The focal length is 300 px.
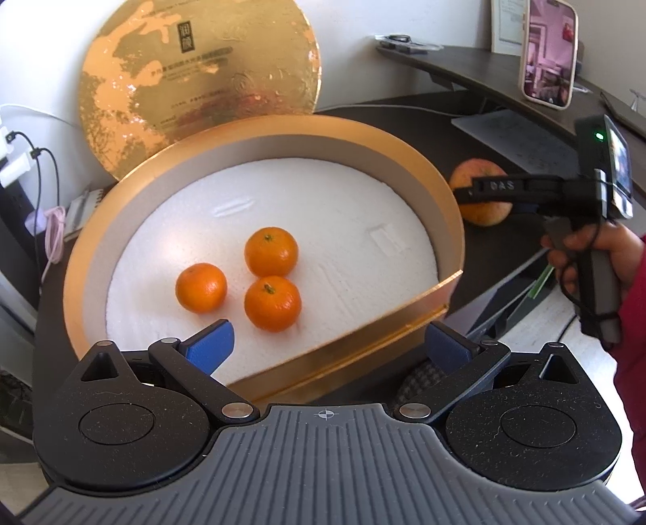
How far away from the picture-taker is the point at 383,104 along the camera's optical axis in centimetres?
57.4

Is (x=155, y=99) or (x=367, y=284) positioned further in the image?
(x=155, y=99)

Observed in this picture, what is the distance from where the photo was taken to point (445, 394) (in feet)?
0.219

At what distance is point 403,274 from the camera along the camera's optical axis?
0.272 metres

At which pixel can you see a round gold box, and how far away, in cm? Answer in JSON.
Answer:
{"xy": [388, 143], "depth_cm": 31.6}

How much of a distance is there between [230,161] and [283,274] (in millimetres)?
219

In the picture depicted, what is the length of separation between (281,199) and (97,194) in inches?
14.01

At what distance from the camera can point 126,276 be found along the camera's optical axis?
27.8cm

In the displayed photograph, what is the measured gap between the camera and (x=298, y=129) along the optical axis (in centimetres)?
37.1

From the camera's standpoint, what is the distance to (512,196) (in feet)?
0.725

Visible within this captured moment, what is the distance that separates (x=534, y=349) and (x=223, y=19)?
113.3 cm

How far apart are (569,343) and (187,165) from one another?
1.194 meters

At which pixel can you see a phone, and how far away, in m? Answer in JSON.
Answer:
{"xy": [549, 53], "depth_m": 0.247}

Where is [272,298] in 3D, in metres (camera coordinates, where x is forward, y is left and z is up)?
(0.217, 0.043, -0.032)

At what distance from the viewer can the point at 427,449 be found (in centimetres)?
4.7

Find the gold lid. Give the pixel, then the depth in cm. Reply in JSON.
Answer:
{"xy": [202, 81], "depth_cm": 33.5}

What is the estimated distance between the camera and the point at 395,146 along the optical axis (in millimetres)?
309

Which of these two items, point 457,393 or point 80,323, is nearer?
point 457,393

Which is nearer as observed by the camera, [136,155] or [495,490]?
[495,490]

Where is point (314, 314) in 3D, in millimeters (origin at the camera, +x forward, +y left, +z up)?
(249, 14, -49)
